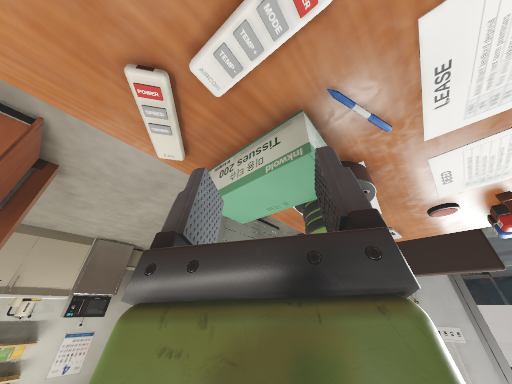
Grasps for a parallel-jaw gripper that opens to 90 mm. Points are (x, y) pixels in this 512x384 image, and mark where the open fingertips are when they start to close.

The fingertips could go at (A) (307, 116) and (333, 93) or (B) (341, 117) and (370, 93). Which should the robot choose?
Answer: B

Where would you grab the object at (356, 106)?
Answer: [[351, 119], [371, 101]]

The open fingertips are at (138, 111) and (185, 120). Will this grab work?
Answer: Yes

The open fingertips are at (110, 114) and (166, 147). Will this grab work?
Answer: No

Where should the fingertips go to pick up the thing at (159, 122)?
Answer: [[139, 116], [186, 123]]

